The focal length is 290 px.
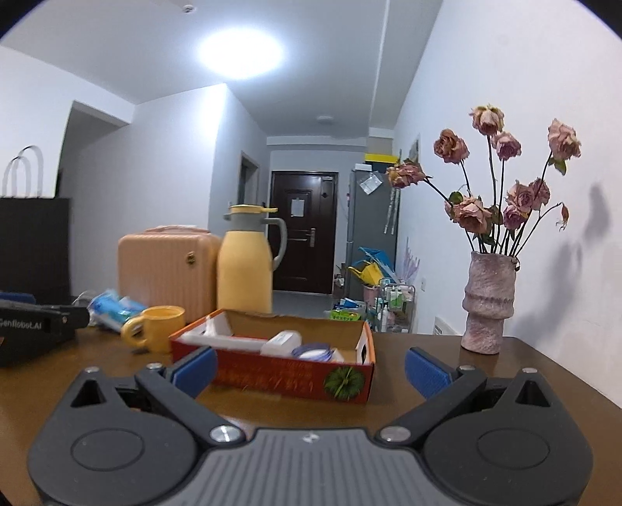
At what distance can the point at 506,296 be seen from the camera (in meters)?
0.562

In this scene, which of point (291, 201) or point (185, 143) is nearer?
point (185, 143)

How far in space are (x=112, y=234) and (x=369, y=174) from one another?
3.221 m

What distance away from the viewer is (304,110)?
11.442ft

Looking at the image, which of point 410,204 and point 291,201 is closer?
point 410,204

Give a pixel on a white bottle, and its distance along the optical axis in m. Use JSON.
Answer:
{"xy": [281, 343], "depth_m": 0.466}

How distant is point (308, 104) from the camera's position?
329.9 cm

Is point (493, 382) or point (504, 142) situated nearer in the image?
point (493, 382)

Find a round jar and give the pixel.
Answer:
(313, 351)

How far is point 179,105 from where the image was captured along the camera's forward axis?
106.84 inches

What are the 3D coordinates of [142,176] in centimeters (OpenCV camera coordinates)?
(-201.4, -123.8, 286.0)

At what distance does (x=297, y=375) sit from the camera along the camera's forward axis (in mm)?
407

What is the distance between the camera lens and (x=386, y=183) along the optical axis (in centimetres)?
305.9

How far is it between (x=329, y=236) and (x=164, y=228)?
4.245 metres

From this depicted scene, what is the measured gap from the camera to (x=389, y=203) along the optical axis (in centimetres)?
309.2

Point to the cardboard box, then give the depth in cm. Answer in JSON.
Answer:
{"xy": [272, 380], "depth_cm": 41.5}

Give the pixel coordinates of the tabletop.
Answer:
[505,374]

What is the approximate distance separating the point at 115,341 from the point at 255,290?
0.365m

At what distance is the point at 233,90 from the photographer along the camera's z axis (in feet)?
9.335

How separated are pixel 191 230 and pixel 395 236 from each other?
2.735 meters

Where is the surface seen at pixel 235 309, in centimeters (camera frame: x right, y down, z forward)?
(-18.3, 6.8, 67.5)
